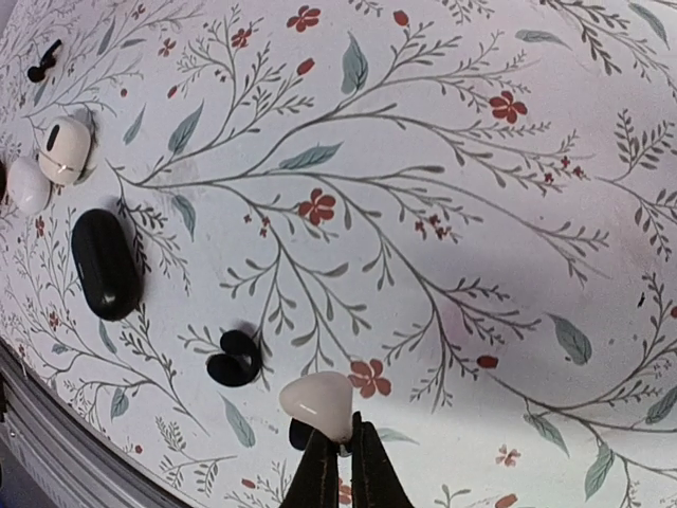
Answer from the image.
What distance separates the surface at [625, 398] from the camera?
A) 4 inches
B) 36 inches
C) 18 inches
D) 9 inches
A
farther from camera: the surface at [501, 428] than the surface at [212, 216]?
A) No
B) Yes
A
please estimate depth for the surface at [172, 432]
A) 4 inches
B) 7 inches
B
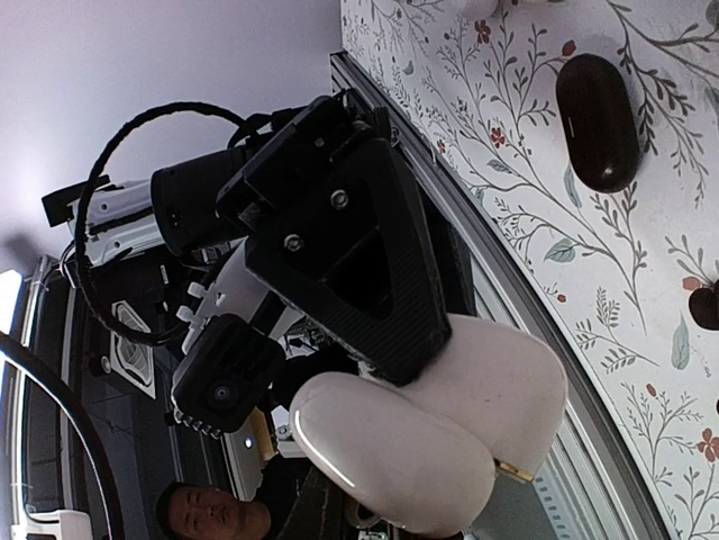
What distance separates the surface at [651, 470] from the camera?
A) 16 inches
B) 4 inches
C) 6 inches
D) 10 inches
C
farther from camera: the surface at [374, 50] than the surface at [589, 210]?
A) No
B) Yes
B
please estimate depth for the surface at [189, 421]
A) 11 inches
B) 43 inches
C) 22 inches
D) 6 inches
D
